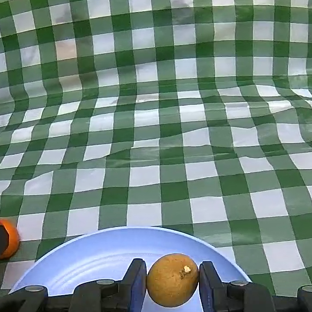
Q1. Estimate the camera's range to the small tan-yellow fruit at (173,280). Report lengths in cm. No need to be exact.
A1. 12 centimetres.

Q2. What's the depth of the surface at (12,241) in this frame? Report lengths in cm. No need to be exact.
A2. 28 centimetres.

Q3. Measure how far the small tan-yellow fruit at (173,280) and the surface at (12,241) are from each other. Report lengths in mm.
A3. 215 millimetres.

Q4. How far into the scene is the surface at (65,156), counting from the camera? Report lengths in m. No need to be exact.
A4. 0.40 metres.

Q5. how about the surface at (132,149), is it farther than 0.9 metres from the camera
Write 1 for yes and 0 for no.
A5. 0

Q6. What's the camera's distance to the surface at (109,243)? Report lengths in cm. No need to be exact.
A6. 26 centimetres.

